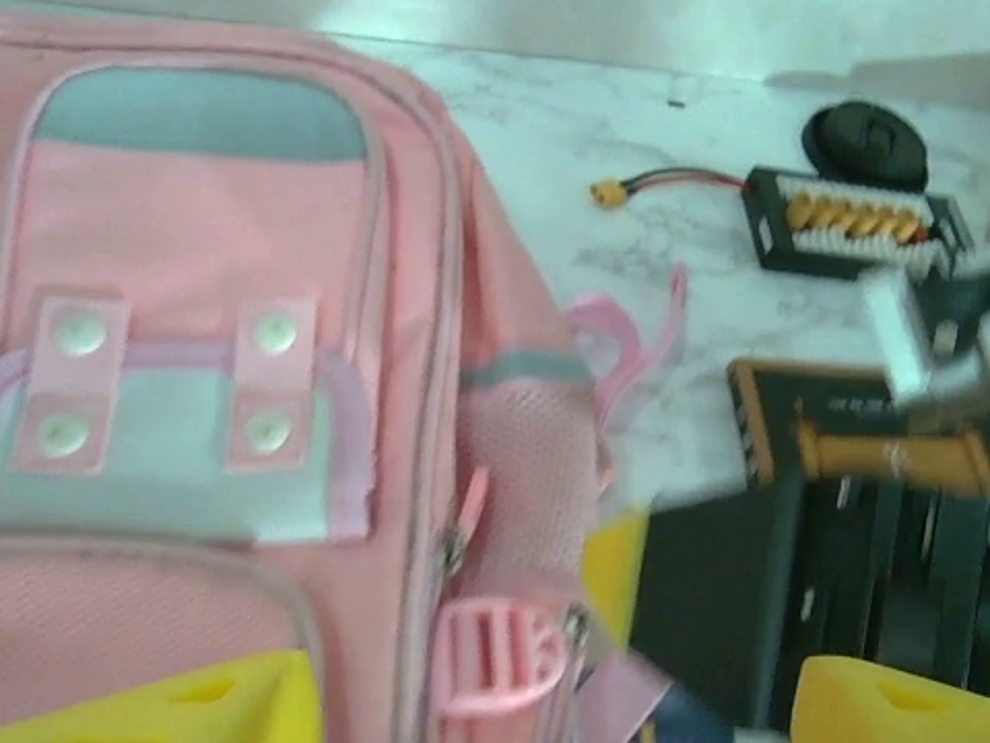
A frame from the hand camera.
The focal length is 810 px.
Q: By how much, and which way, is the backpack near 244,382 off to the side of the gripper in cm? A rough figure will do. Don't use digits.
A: Ten centimetres to the left.
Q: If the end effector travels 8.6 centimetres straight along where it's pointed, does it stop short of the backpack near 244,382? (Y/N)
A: Y.
